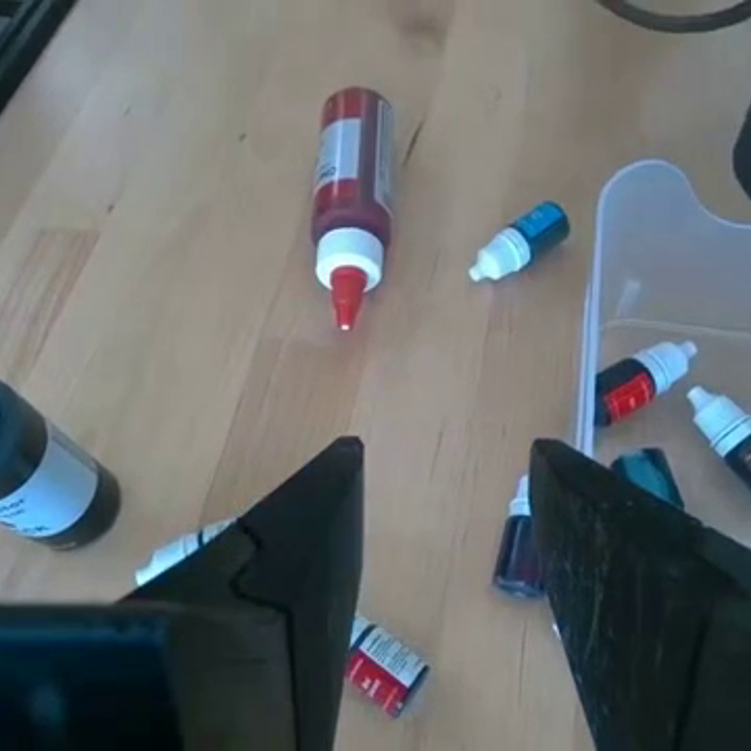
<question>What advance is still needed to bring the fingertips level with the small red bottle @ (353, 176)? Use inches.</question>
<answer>8.0 in</answer>
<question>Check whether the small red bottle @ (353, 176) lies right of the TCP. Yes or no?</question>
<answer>No</answer>
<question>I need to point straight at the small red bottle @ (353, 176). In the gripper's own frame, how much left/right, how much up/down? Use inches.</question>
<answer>Left: 0.9 in / up: 1.3 in</answer>
